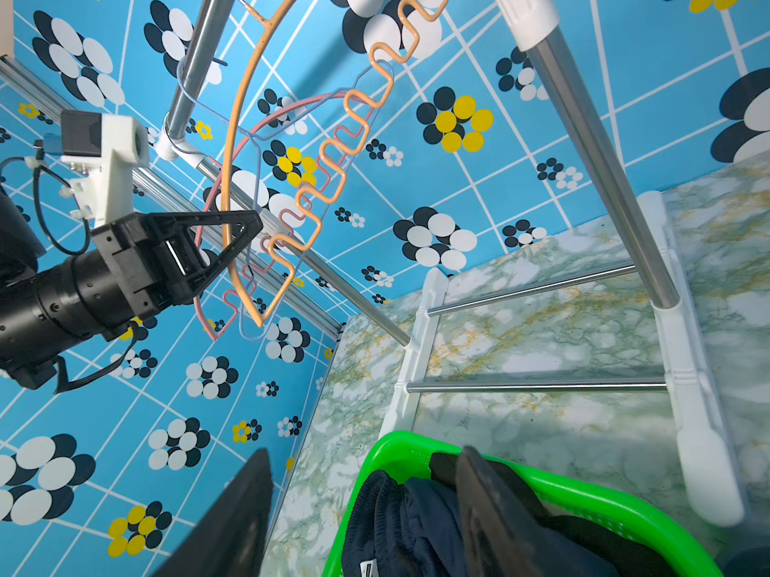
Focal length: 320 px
**Question:** how far sideways is the shorts at (404,520) from the tool tip
A rough figure will do.
**Answer:** right 53 mm

**Question:** Give the along-axis distance from the fingertip plane to the shorts at (404,520). A rough figure will do.
**Answer:** 143 mm

**Question:** For the shorts at (404,520), give the up-or-down offset from the gripper's boresight in the wrist image. A rough figure will do.
**Answer:** down 282 mm

